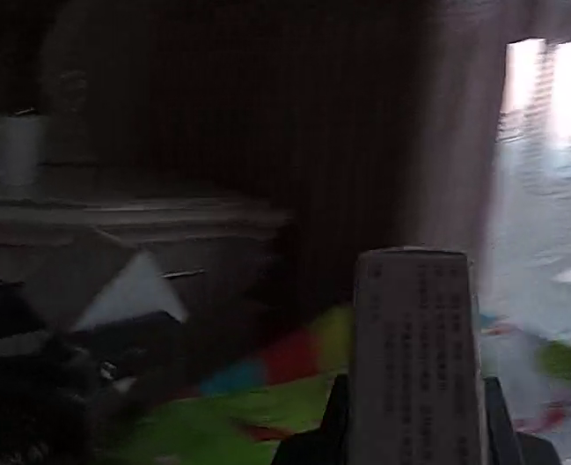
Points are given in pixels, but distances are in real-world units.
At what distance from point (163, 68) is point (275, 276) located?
0.54 meters

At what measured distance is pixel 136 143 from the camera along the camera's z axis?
1053 mm

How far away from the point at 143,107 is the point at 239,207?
46.5 cm

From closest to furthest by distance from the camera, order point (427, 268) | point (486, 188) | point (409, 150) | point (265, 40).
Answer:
point (427, 268)
point (409, 150)
point (486, 188)
point (265, 40)

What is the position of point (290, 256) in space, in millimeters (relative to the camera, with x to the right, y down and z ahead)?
(7, 33, 750)

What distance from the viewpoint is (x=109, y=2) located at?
0.96 meters

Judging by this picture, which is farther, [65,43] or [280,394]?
[65,43]

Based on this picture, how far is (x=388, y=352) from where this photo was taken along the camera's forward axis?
0.325 feet

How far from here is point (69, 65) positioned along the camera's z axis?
3.119ft

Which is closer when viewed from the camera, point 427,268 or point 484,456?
point 484,456

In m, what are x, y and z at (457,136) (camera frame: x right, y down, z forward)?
(0.208, -0.121, 0.636)

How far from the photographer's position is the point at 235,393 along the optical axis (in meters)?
0.51

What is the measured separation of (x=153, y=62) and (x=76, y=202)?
52.4 centimetres

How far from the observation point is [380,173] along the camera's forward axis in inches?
25.71

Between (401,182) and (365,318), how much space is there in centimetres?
54.8

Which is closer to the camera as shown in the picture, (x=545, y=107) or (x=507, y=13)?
(x=507, y=13)

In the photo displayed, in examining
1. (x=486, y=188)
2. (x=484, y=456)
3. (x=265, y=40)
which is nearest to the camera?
(x=484, y=456)

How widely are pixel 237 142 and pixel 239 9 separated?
0.28 metres

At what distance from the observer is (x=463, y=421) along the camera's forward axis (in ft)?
0.28

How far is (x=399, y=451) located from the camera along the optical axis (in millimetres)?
86

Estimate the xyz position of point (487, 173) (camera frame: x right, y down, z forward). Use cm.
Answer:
(27.1, -8.2, 69.5)

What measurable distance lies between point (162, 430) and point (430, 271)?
16.11 inches

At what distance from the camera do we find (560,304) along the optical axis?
71.4 centimetres
